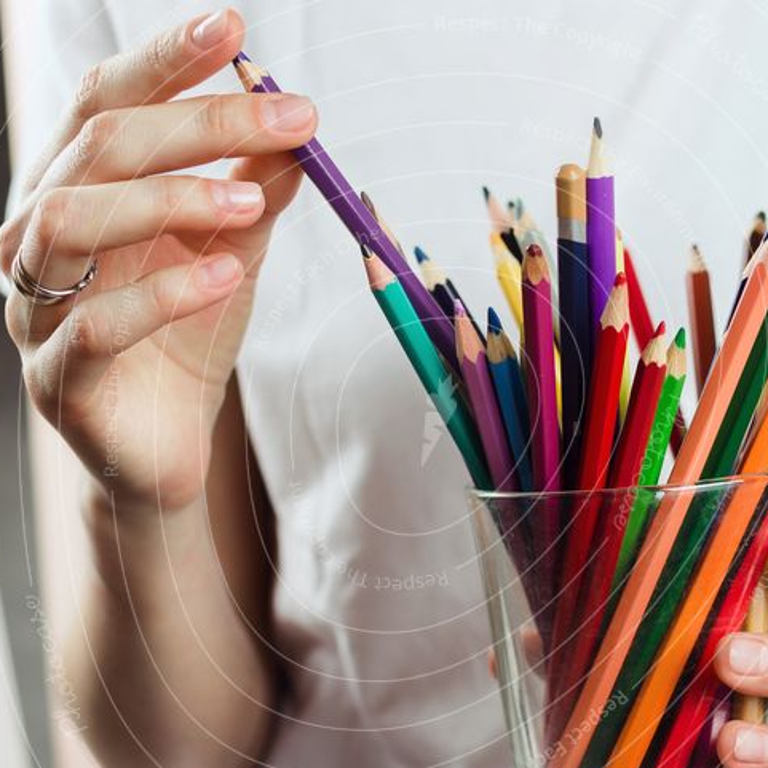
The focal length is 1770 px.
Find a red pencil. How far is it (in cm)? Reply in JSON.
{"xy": [589, 502], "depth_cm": 44.8}
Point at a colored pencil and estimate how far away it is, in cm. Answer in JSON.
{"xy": [741, 518], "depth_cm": 45.1}
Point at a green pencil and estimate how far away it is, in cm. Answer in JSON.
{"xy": [700, 518], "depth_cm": 44.9}
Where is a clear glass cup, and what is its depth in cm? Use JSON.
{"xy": [610, 692], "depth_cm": 46.2}
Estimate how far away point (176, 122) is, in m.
0.462
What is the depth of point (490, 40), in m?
0.542
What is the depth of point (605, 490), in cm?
44.5
